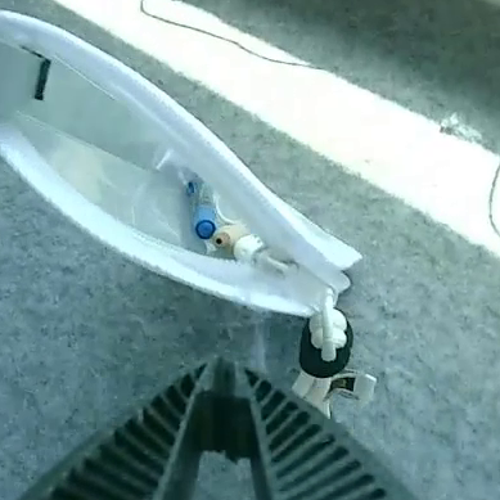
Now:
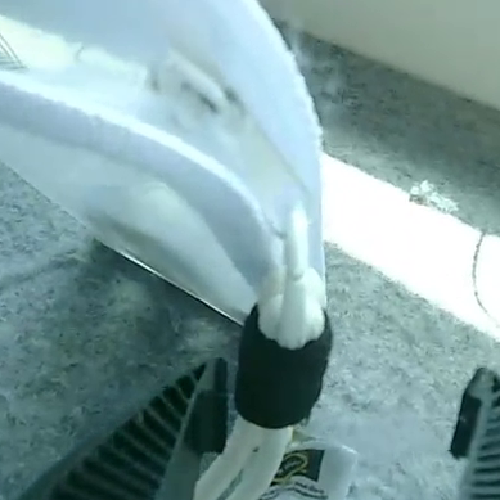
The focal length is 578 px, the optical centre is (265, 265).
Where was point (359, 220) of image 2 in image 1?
[395, 155]
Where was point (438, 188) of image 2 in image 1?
[467, 118]
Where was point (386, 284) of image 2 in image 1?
[415, 213]
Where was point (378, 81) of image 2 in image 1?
[417, 0]
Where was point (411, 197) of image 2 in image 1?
[442, 128]
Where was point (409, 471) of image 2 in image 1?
[425, 360]
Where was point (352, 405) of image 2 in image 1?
[385, 314]
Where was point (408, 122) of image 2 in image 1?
[443, 46]
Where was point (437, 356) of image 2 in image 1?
[453, 272]
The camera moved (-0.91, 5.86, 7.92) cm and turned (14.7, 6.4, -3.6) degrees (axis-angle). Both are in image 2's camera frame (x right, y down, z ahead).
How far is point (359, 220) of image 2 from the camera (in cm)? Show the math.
Same point in image 1: (395, 155)
Lens distortion: small
Without the rotation = (395, 155) rotated by (-14.7, -6.4, 3.6) degrees = (329, 311)
Disparity in y = 311 − 220 = 91 px
Pixels from centre = 311 − 265 = 46 px
Depth = (focal length × move down − pixels from centre × move ahead) ÷ disparity = (578 × 5.86 − 46 × 7.92) ÷ 91 = (3387.08 − 364.32) ÷ 91 = 3022.76 ÷ 91 = 33.2 cm
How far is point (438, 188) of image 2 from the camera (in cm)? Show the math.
Same point in image 1: (467, 118)
Lens distortion: small
Without the rotation = (467, 118) rotated by (-14.7, -6.4, 3.6) degrees = (396, 282)
Disparity in y = 282 − 188 = 94 px
Pixels from centre = 282 − 265 = 17 px
Depth = (focal length × move down − pixels from centre × move ahead) ÷ disparity = (578 × 5.86 − 17 × 7.92) ÷ 94 = (3387.08 − 134.64) ÷ 94 = 3252.44 ÷ 94 = 34.6 cm
